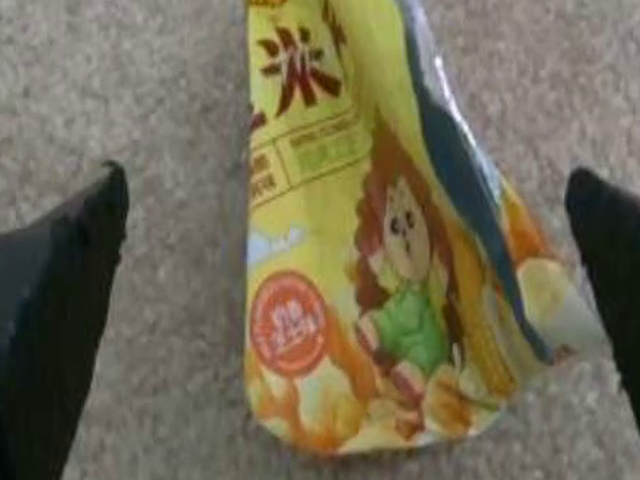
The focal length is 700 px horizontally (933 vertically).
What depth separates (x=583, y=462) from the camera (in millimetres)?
150

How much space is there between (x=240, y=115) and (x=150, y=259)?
37 millimetres

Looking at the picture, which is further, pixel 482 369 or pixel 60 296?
pixel 482 369

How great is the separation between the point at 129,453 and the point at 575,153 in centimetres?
12.0

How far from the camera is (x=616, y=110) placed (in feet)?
0.592

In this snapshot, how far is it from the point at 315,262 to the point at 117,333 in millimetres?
45

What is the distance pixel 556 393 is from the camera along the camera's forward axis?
155mm

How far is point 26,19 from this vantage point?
0.177 meters

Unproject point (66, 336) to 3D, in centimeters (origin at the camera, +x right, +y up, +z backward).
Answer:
(-3.9, -1.1, -10.3)

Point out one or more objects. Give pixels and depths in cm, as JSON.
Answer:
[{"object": "yellow snack wrapper", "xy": [370, 233], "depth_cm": 14.6}]

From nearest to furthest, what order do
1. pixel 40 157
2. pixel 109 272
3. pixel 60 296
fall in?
pixel 60 296, pixel 109 272, pixel 40 157

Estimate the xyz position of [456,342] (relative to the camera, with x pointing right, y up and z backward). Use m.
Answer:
(0.027, -0.016, -0.141)

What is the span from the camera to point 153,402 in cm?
14.6

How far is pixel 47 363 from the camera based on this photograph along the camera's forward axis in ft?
0.312

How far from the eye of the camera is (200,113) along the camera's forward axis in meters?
0.172

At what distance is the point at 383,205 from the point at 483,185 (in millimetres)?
24

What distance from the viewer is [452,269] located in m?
0.138

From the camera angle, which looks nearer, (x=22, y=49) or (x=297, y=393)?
(x=297, y=393)
